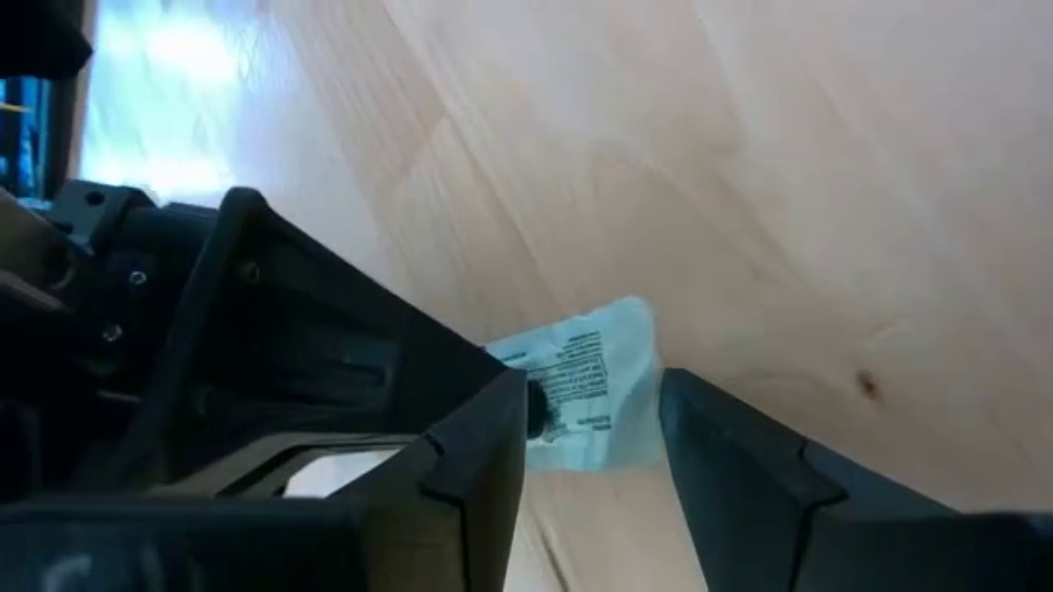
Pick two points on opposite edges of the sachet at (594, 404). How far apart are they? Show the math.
Real span ≈ 3.7 cm
Edges: (565, 319), (616, 466)
Span in the image = √((616 − 565)² + (466 − 319)²) = 156 px
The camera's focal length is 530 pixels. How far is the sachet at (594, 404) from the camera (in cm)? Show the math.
Distance = focal length × real span ÷ span in the image = 530 × 3.7 ÷ 156 = 12.6 cm
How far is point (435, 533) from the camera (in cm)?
4.9
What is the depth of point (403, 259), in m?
0.17
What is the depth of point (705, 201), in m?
0.11
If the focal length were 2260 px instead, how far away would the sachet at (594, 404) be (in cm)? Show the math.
Distance = focal length × real span ÷ span in the image = 2260 × 3.7 ÷ 156 = 53.6 cm
